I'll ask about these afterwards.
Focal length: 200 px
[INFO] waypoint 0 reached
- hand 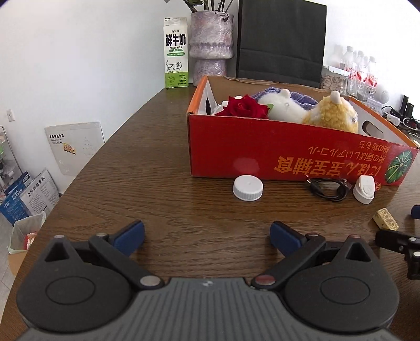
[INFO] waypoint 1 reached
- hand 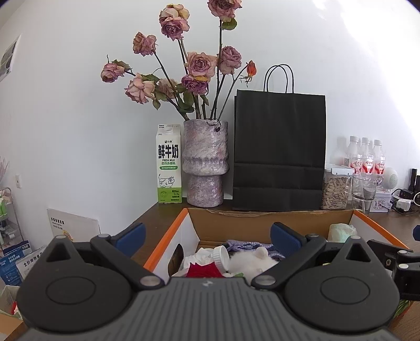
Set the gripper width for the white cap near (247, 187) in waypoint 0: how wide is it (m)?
0.030 metres
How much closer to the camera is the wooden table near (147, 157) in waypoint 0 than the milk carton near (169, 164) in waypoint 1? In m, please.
0.315 metres
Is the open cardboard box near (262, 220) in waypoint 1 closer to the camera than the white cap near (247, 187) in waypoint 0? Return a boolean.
false
